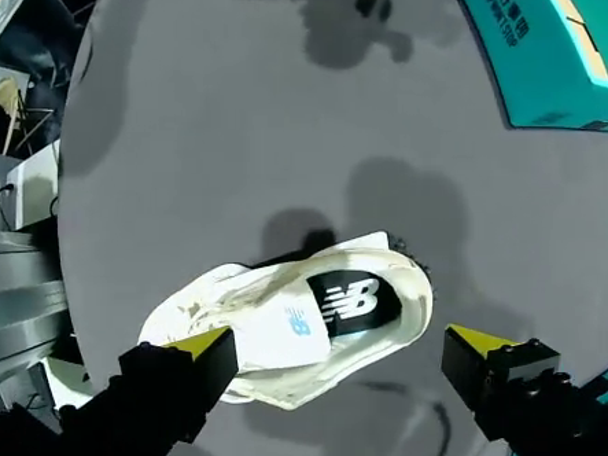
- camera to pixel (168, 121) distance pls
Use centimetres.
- Close to 30.0 cm.
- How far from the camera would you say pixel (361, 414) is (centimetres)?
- About 27.4 cm from the camera.
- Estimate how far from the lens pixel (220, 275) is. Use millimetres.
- It's about 272 mm away.
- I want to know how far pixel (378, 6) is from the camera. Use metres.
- Around 0.280 m.
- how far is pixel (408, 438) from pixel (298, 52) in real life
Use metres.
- Close to 0.473 m.
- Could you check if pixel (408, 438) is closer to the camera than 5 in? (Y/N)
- N
